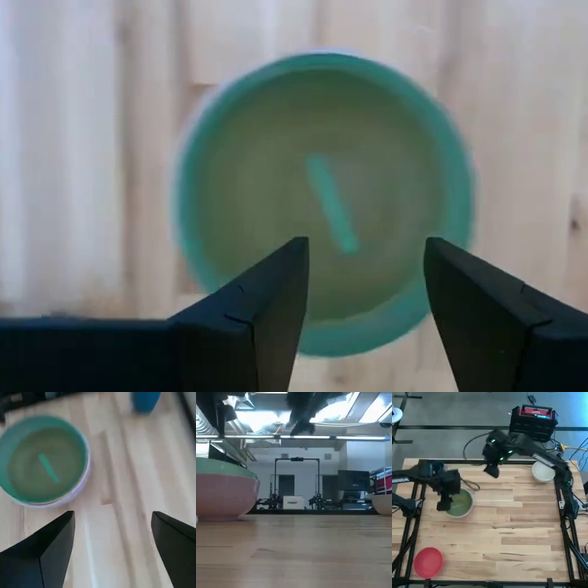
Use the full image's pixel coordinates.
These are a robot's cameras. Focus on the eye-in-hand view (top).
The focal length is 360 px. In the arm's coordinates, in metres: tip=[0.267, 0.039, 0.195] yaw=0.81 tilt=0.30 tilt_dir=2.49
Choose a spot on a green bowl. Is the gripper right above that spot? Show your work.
Green bowl: at (327, 202)
Where the gripper would land: (353, 207)
Offset right in the image ≈ -0.020 m
Offset up in the image ≈ 0.003 m
Image right, in the arm's axes = (cos(yaw), sin(yaw)) = (cos(0.81), sin(0.81)) = (0.689, 0.724)
Image up, in the arm's axes = (-sin(yaw), cos(yaw)) = (-0.724, 0.689)
Move = offset right * image right + offset up * image up = -0.020 * (0.689, 0.724) + 0.003 * (-0.724, 0.689) = (-0.016, -0.012) m
New position = tip + move = (0.267, 0.039) + (-0.016, -0.012) = (0.251, 0.027) m
Distance to move = sqrt((-0.016)^2 + (-0.012)^2) = 0.02000 m
Lined up (within 0.02 m)? 0.02000 >= 0.02, so no
